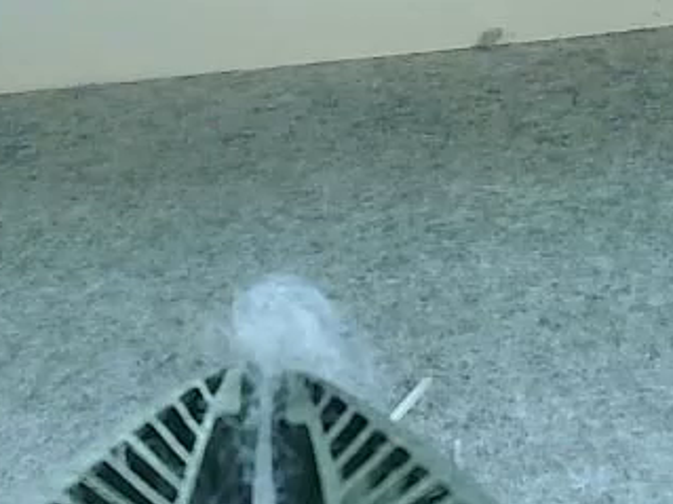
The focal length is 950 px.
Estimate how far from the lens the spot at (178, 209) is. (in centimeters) 38.0 centimeters
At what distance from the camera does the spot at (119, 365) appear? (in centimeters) 31.3 centimeters
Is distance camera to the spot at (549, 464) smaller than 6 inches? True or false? false
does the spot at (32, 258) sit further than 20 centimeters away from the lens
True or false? true
